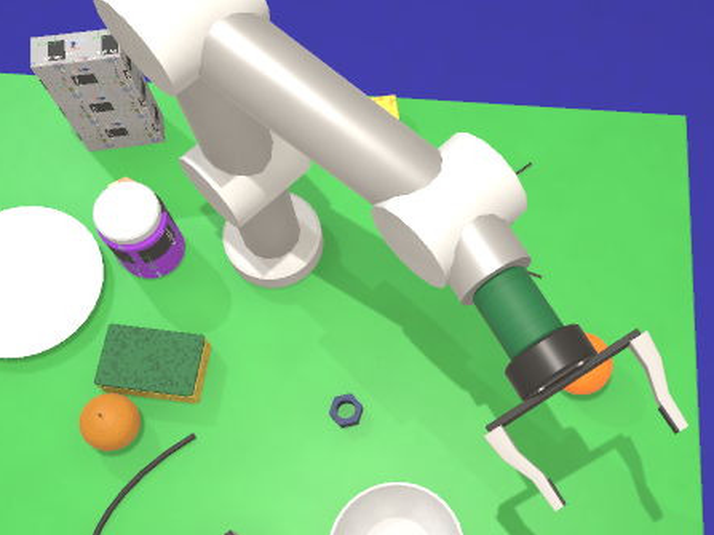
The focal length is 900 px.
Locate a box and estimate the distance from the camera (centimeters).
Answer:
(98, 90), 101.8 centimeters

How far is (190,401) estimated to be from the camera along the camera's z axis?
0.995 m

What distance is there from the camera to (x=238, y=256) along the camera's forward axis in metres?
1.028

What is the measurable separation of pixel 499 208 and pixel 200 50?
0.805 ft

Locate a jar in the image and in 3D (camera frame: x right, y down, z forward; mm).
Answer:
(138, 229), at (-225, -38, 966)

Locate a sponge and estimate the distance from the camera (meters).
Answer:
(154, 363), 0.985 meters

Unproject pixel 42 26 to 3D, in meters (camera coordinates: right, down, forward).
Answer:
(-0.723, -0.556, 2.204)

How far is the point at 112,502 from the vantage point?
962 mm

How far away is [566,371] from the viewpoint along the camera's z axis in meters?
0.636

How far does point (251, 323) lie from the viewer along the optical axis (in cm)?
103.4

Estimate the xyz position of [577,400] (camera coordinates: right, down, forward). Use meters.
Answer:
(0.245, 0.148, 0.974)

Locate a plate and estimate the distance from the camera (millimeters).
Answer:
(19, 281), 1067 millimeters

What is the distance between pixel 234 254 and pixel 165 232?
0.079 m

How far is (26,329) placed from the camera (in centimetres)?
104.2

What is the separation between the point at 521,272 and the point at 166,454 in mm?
489

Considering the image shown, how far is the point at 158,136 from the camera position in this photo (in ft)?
3.660

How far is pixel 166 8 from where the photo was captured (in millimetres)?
645
